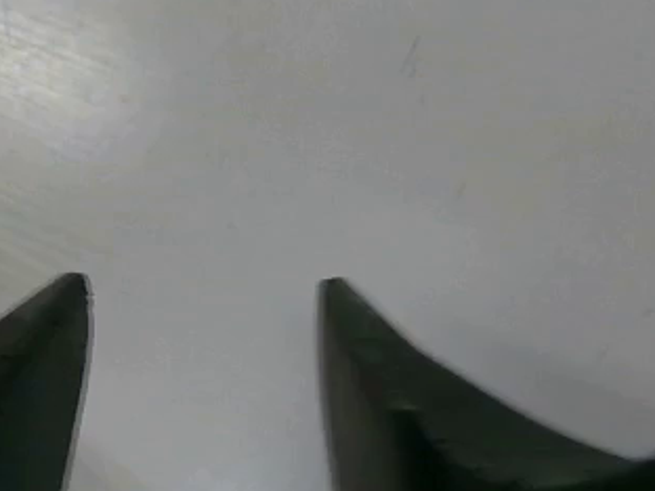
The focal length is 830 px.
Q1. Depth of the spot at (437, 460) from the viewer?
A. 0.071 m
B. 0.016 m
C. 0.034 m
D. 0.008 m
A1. A. 0.071 m

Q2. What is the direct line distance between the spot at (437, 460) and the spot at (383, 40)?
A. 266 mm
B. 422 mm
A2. A. 266 mm

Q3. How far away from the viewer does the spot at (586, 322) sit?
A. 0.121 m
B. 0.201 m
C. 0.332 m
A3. C. 0.332 m

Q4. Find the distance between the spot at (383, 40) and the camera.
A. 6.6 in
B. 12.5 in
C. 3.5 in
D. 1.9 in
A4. B. 12.5 in

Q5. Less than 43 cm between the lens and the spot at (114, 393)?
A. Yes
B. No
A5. A. Yes

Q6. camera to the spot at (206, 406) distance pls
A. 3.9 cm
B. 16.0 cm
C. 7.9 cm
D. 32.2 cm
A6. D. 32.2 cm

